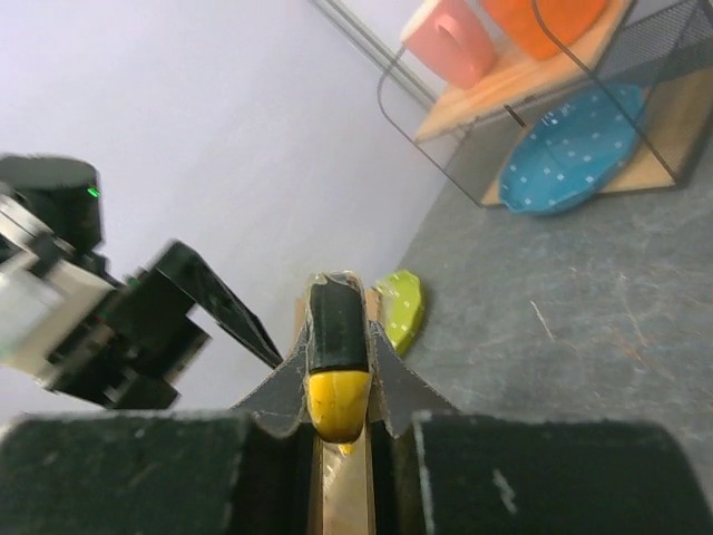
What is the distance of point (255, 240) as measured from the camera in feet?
2.569

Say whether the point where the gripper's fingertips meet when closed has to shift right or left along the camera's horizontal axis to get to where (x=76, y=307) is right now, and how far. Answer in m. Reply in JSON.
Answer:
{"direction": "left", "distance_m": 0.143}

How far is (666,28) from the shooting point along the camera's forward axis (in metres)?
0.546

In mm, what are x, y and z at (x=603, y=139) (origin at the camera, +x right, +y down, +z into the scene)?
(296, -153, 514)

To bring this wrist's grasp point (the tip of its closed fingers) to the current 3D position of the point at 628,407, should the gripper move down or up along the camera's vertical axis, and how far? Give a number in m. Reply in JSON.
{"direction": "down", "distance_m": 0.091}

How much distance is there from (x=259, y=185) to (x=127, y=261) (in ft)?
0.830

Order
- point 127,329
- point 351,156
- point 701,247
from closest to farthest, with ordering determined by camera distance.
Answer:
point 127,329 < point 701,247 < point 351,156

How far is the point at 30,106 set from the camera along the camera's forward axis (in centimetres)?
64.4

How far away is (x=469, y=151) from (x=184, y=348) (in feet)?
2.275

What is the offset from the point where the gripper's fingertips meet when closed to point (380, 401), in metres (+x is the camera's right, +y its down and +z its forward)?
(0.007, 0.004, -0.068)

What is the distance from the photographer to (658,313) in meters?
0.372

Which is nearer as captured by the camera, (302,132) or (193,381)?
(193,381)

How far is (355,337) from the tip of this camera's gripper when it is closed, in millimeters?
64

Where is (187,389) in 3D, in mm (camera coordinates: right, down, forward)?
(-286, 208, 745)

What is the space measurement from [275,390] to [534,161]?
0.609 meters

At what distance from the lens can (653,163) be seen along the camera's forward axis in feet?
1.475

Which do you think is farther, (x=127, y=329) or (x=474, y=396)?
(x=474, y=396)

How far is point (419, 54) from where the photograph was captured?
1.759 ft

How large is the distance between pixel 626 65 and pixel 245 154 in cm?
58.9

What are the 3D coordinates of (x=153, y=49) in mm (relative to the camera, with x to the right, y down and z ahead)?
(-330, -359, 708)

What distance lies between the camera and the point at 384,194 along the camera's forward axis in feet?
2.895

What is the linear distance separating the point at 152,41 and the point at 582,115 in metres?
0.669

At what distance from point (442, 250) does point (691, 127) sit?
1.196 ft

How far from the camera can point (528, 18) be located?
0.390m

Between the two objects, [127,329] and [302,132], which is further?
[302,132]

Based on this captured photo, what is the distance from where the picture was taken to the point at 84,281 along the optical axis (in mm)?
227

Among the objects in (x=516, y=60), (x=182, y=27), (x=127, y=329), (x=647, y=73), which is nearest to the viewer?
(x=127, y=329)
